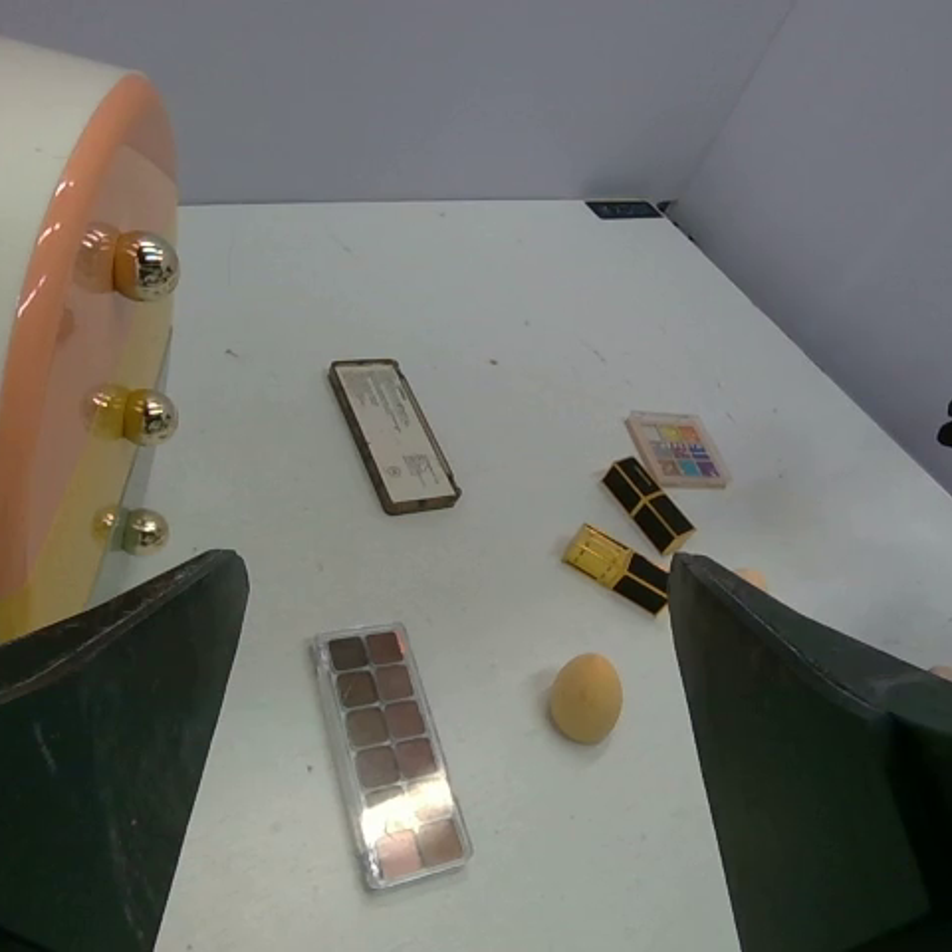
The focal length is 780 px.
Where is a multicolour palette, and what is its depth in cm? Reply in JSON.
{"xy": [397, 788], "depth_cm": 38.4}
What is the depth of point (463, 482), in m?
0.535
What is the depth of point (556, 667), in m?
0.465
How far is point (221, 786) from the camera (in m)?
0.358
